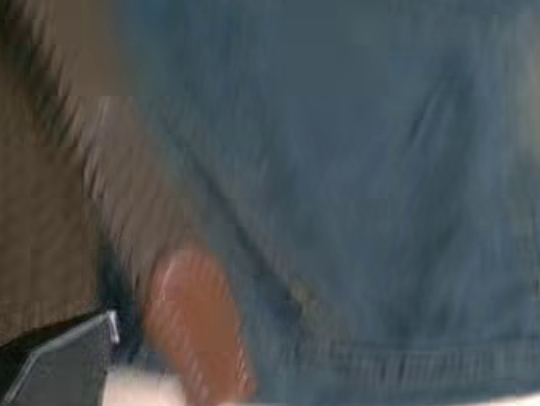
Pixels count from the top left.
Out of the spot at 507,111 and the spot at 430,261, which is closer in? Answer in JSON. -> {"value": "spot at 430,261"}
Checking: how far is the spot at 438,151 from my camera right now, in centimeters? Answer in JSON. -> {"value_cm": 26.9}
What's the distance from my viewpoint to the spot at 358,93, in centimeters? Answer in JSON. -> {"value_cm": 25.8}
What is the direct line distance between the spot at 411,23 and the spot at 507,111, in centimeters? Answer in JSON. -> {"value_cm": 6.1}
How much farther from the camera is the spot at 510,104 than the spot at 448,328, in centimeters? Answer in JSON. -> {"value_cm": 6.0}
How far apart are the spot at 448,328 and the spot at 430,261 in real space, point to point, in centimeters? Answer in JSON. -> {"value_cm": 2.7}
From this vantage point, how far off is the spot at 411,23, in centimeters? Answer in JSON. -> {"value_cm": 28.6}
